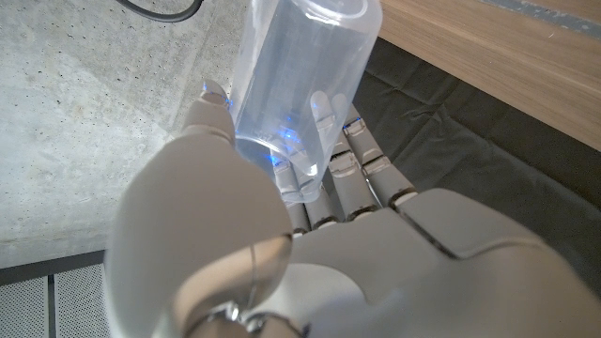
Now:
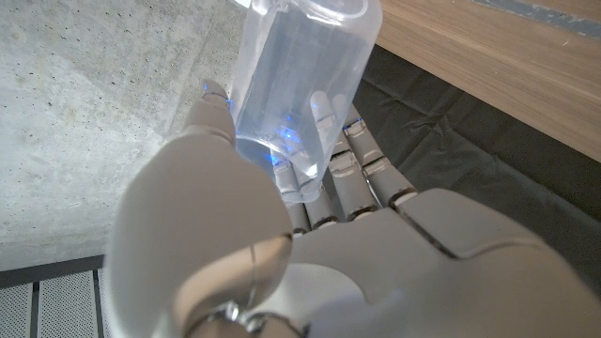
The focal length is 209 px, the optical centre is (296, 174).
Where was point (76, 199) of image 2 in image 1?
[86, 194]
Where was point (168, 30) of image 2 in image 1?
[171, 25]
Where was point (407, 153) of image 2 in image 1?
[406, 141]
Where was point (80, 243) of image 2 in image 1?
[90, 237]
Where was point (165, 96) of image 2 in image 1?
[169, 91]
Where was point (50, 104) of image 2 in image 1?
[58, 102]
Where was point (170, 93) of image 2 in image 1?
[174, 88]
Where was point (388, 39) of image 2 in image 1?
[388, 31]
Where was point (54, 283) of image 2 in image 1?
[68, 275]
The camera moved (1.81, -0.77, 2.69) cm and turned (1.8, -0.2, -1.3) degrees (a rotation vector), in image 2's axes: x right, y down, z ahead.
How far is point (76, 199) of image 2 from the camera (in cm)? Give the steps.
Same point in image 1: (86, 194)
Lens distortion: small
Without the rotation = (86, 194) rotated by (-1.8, 0.2, 1.3) degrees = (86, 196)
Parallax in x = 86 - 76 = 10 px
Pixels from centre = 86 - 296 = -210 px
Depth = (focal length * move right - pixels from centre * move ahead) / parallax = (209 * 1.81 - (-210) * 2.69) / 10 = (378.29 - (-564.9)) / 10 = 943.19 / 10 = 94.3 cm
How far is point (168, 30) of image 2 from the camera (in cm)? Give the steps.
Same point in image 1: (171, 25)
Lens distortion: small, but non-square pixels can throw off triangulation
Depth by eye ≈ 76.4 cm
